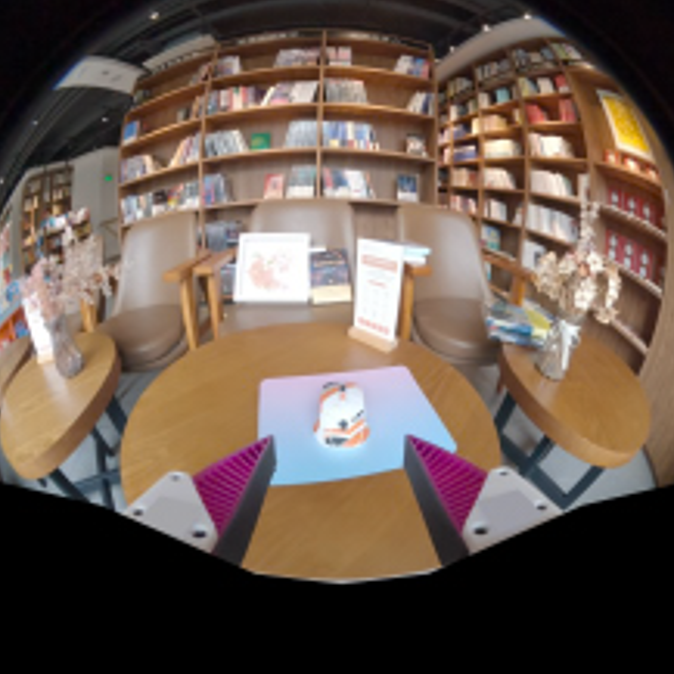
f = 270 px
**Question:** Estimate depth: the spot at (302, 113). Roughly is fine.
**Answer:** 146 cm

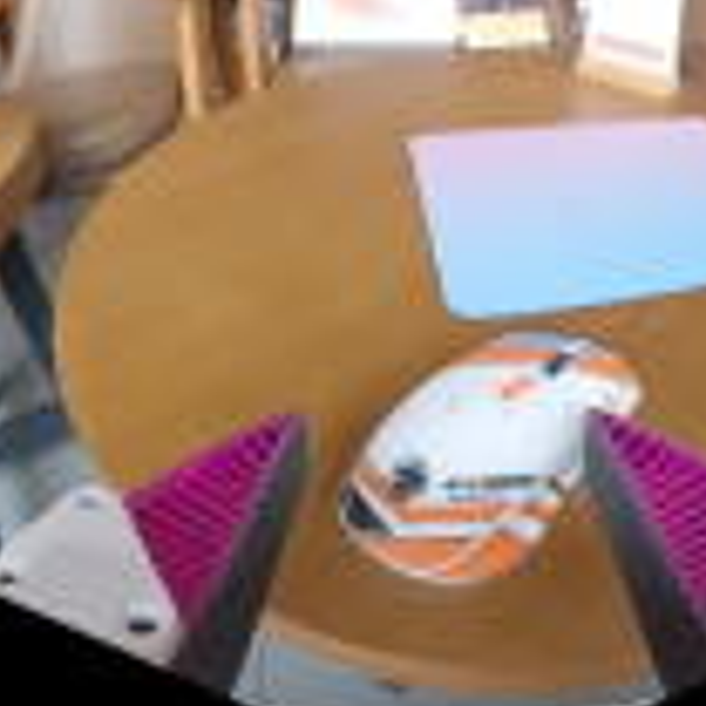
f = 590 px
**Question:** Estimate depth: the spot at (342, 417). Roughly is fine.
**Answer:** 25 cm

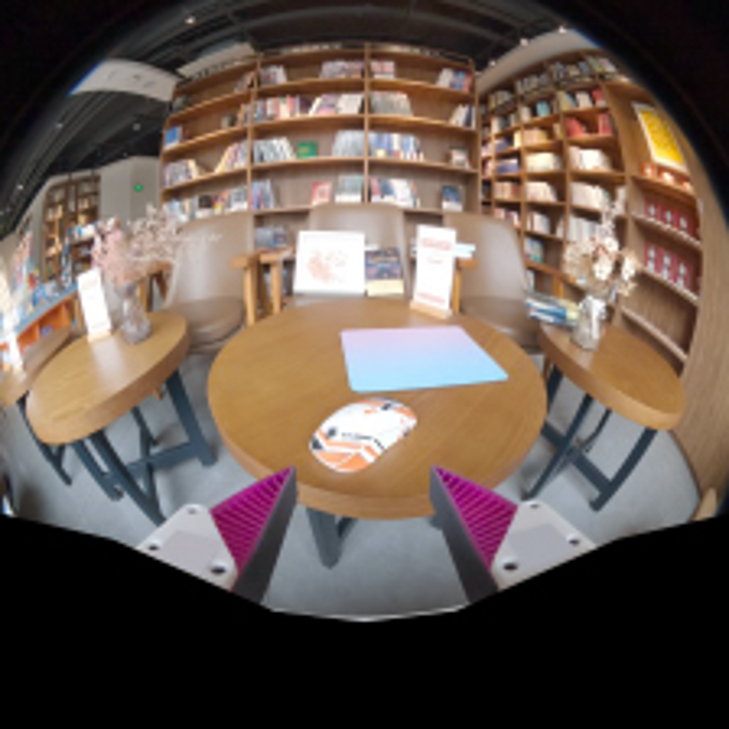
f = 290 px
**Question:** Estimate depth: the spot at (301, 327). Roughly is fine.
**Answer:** 59 cm

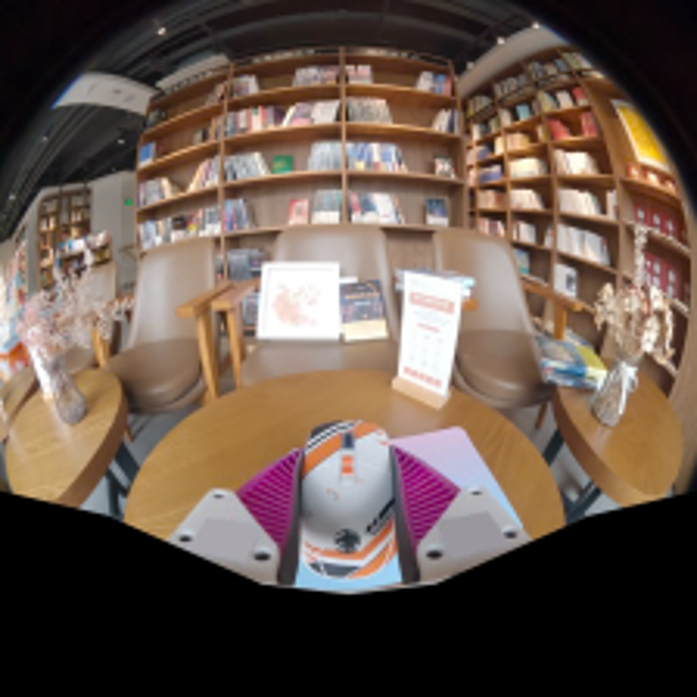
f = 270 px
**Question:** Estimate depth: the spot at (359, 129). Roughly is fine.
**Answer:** 140 cm

